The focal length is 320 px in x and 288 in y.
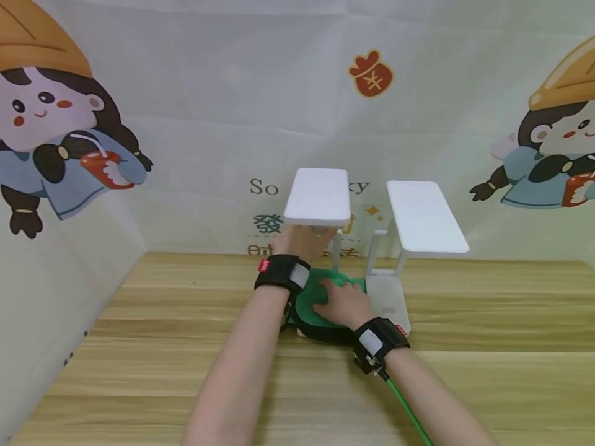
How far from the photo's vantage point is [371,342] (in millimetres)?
420

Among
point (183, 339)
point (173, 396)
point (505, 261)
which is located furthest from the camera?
point (505, 261)

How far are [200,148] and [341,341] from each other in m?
0.426

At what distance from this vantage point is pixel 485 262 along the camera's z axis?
2.166ft

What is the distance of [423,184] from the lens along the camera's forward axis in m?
0.422

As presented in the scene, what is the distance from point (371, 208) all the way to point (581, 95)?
36.5 cm

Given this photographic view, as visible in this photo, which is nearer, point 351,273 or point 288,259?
point 288,259

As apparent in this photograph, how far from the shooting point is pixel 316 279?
59.6 centimetres

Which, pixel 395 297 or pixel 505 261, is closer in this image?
pixel 395 297

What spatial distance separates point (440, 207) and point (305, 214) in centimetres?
17.1

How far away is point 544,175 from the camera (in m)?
0.524

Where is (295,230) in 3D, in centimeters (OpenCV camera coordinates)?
(-0.3, 1.3, 51.5)

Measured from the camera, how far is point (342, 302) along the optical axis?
0.504 meters

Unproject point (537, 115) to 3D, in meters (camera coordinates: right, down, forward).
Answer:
(0.358, -0.178, 0.446)

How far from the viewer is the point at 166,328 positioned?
0.587m

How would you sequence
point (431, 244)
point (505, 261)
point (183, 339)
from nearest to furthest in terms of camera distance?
point (431, 244) < point (183, 339) < point (505, 261)

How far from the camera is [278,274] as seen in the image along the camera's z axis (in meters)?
0.414

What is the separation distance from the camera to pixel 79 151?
56.3 centimetres

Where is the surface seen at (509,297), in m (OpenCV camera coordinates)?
(0.419, 0.166, 0.599)

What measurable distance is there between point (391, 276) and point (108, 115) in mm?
575

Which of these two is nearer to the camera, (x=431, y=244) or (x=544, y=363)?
(x=431, y=244)

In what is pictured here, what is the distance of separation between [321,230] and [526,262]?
1.595 feet

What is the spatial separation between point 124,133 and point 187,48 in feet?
0.643
